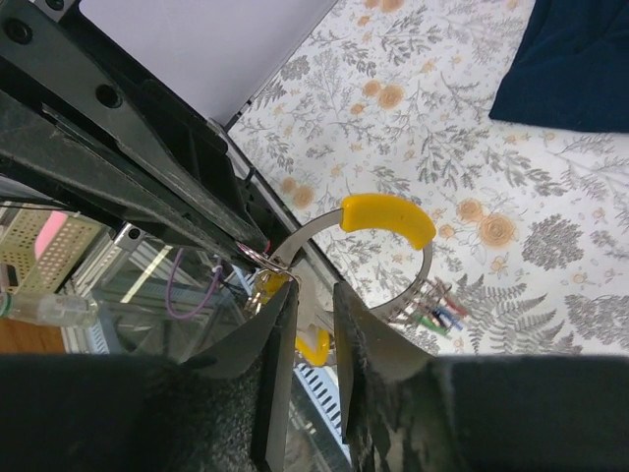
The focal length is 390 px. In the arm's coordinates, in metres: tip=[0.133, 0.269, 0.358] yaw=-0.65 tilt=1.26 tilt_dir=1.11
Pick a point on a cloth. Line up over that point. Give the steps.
Cloth: at (566, 81)
Where the gripper would land: (479, 344)
Offset right in the picture ≈ 0.136 m
Offset up in the picture ≈ 0.273 m
Picture right, in the arm's axes = (cos(yaw), sin(yaw)) = (cos(-0.65), sin(-0.65)) = (0.796, -0.605)
Picture up, in the arm's axes = (-sin(yaw), cos(yaw)) = (0.605, 0.796)
Move = offset right · picture right + offset up · picture up = 0.136 · (0.796, -0.605) + 0.273 · (0.605, 0.796) = (0.273, 0.135) m
New position = tip + move = (0.133, 0.269) + (0.273, 0.135) = (0.406, 0.404) m
Length of the move = √(0.273² + 0.135²) = 0.305 m
Already lined up (within 0.02 m)? 0.305 ≥ 0.02, so no
